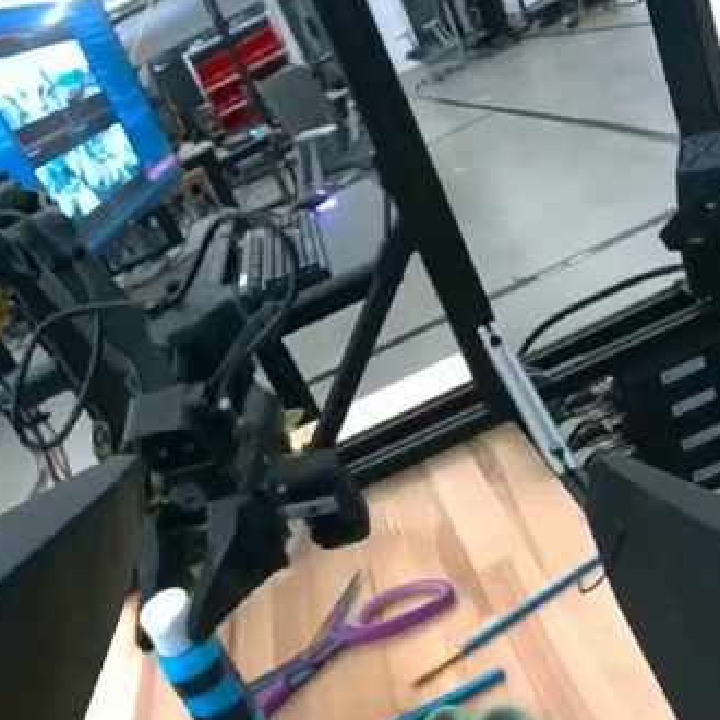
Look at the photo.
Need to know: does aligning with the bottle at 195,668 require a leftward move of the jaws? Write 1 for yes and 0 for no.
1
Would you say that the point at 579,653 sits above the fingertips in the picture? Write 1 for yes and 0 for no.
0
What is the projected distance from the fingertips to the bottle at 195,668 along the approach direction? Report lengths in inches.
7.7 inches
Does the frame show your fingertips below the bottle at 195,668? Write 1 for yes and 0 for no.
0
